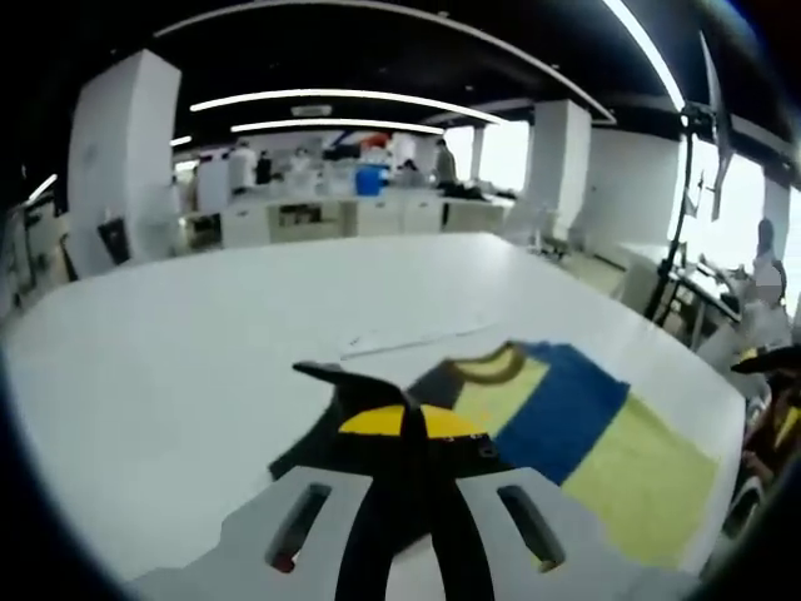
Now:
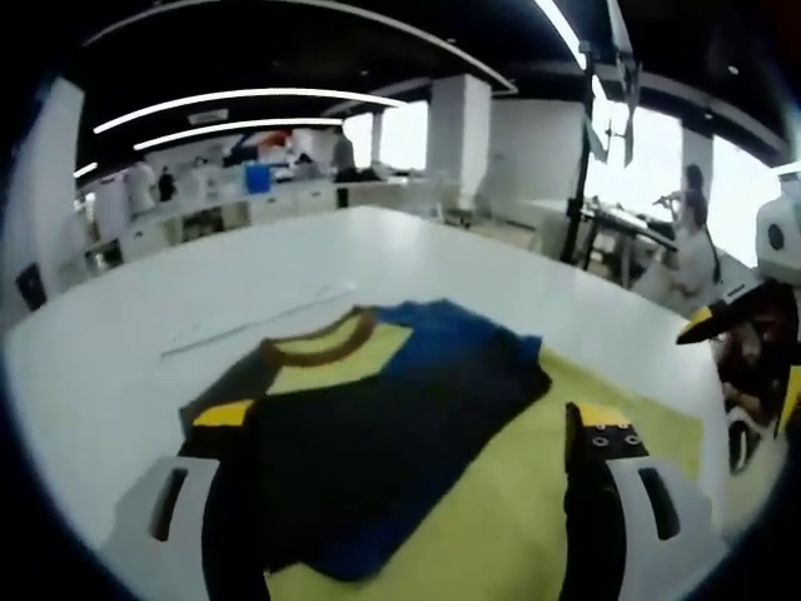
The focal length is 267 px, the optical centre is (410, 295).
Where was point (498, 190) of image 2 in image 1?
[592, 224]
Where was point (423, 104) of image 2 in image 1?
[524, 125]
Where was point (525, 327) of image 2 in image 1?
[619, 375]
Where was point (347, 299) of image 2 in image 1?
[497, 331]
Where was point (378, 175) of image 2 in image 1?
[482, 194]
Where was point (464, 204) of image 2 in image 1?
[559, 234]
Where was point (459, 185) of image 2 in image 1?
[556, 214]
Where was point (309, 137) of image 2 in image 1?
[411, 143]
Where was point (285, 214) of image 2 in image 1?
[394, 222]
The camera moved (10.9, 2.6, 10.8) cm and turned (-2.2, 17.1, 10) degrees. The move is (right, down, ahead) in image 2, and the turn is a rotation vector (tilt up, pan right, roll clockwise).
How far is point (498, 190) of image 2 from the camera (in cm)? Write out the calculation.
Match in image 1: (592, 224)
Lens distortion: too large to triangulate
Estimated depth ≈ 438.1 cm
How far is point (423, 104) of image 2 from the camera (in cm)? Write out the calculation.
Match in image 1: (524, 125)
Lens distortion: too large to triangulate
Estimated depth ≈ 427.3 cm
